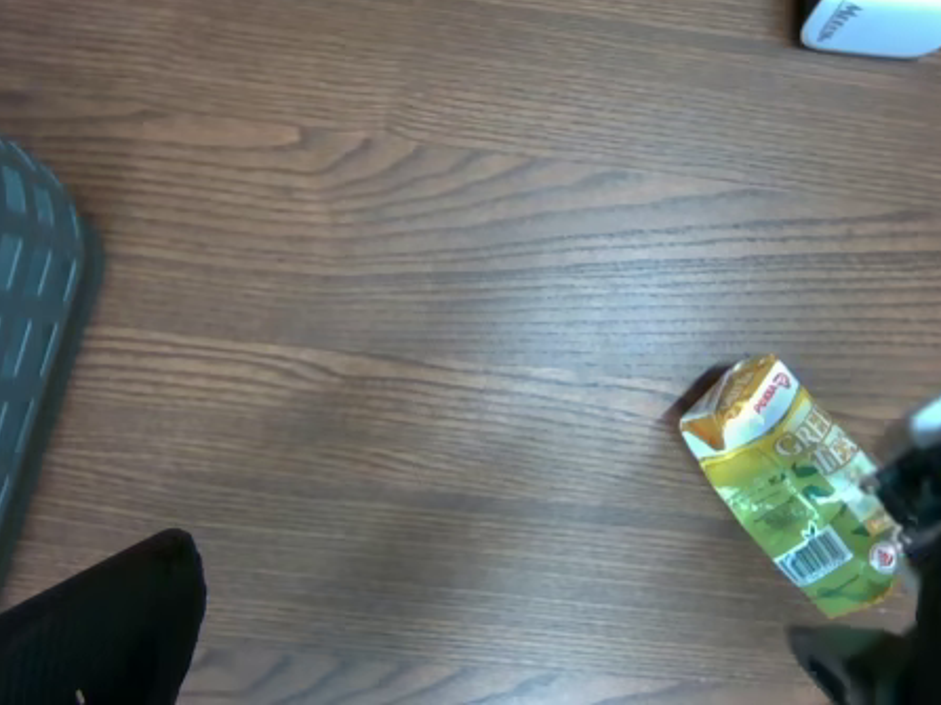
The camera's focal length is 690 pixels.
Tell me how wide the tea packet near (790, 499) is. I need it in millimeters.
Around 69 millimeters across.

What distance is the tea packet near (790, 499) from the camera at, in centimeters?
About 33.1 centimeters.

